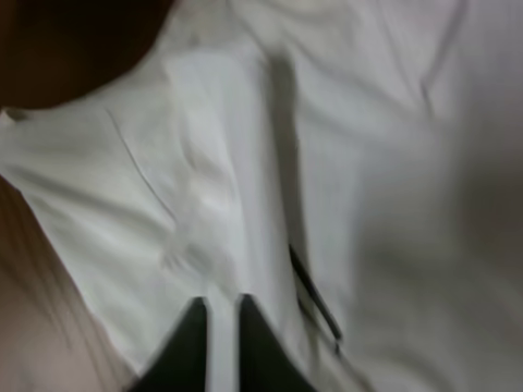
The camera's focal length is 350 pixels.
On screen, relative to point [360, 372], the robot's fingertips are higher.
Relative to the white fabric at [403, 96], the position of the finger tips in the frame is lower.
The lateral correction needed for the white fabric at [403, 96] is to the right.
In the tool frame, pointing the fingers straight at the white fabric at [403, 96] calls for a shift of 4.9in right and 1.3in up.
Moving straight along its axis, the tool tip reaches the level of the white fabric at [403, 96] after 7.0in.
